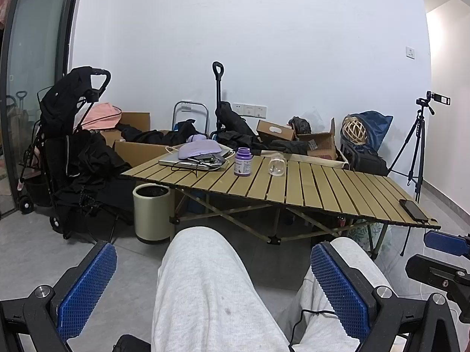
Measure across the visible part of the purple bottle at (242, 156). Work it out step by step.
Real span ≈ 10.2 cm
Opposite edges: (241, 175), (244, 147)
Span in the image = √((244 - 241)² + (175 - 147)²) = 28 px
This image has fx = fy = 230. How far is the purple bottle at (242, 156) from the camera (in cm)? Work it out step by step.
Distance from the camera = focal length · real span / span in the image = 230 · 10.2 / 28 = 83.8 cm
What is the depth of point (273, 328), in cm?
23.2
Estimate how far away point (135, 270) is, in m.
0.99
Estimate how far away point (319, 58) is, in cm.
134.5
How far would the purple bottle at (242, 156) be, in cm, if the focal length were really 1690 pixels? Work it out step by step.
Distance from the camera = focal length · real span / span in the image = 1690 · 10.2 / 28 = 615.6 cm
